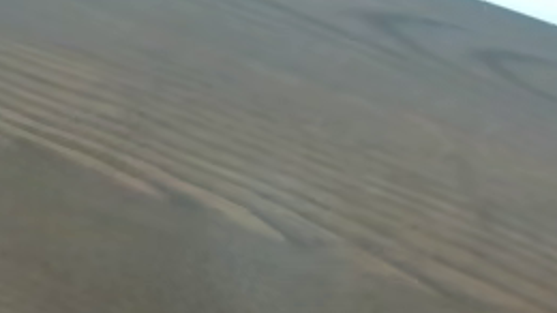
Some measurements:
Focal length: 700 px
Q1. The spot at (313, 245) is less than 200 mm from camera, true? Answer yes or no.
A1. No

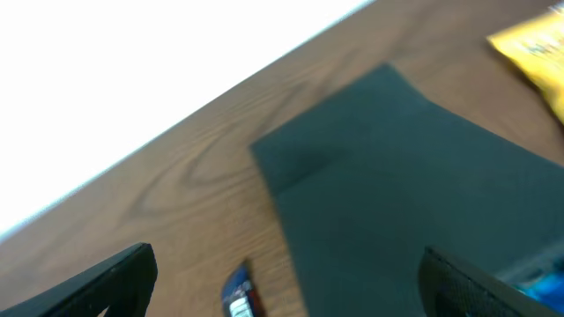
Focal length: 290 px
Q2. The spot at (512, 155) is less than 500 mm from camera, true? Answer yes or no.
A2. Yes

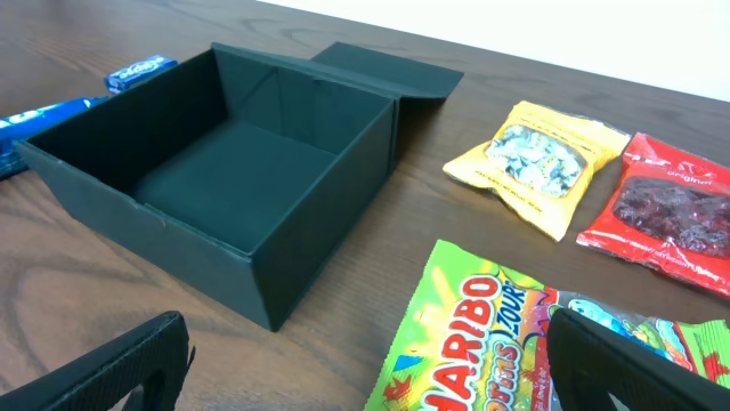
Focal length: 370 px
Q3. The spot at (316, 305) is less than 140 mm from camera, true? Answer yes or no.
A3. No

